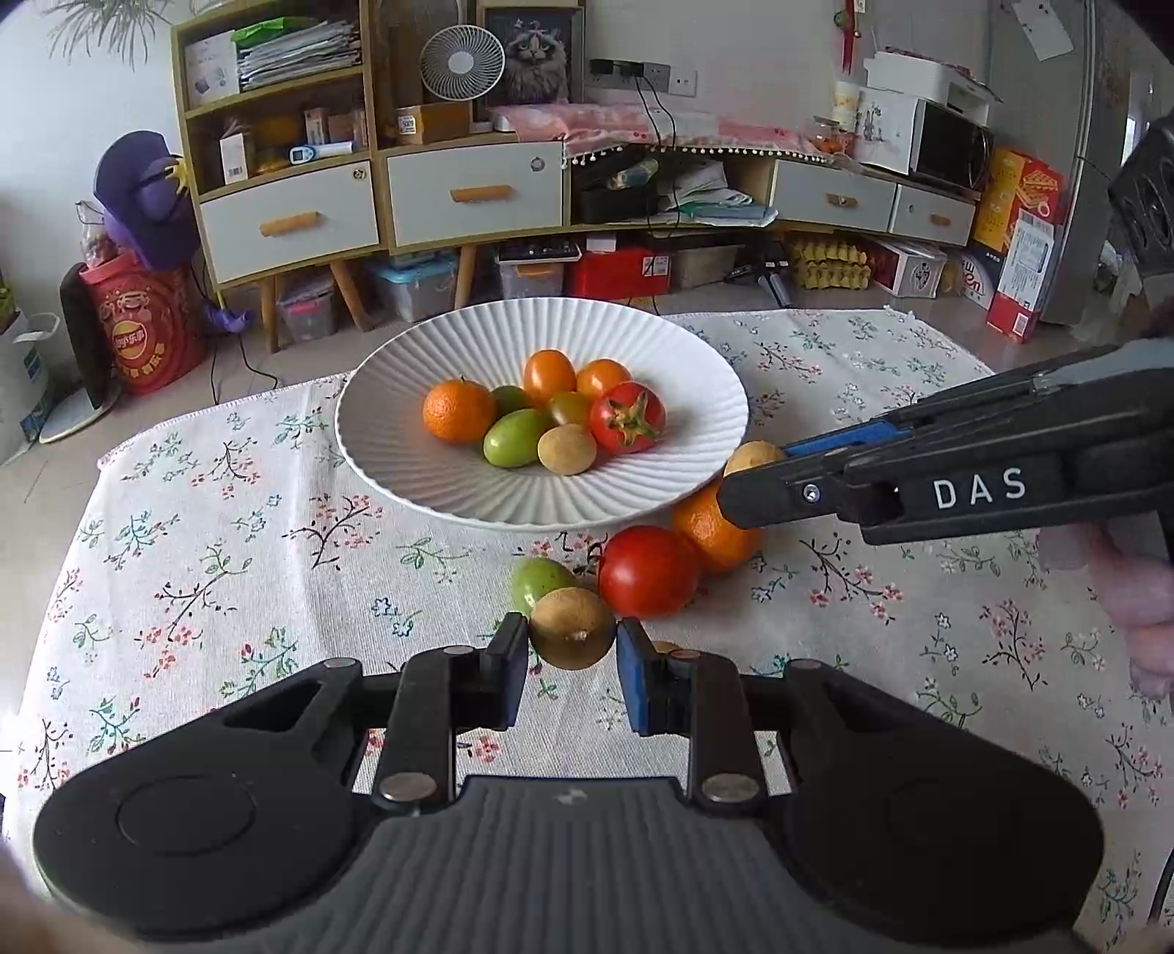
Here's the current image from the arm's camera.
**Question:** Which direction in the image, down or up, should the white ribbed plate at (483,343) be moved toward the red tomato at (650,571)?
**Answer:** Down

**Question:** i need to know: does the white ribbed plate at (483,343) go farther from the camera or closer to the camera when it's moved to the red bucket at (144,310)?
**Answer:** Farther

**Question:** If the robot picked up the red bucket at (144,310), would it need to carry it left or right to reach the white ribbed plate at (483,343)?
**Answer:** Right

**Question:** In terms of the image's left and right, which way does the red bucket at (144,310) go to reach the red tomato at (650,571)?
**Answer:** Right

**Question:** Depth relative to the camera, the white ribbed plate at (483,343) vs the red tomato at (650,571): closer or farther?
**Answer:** Farther

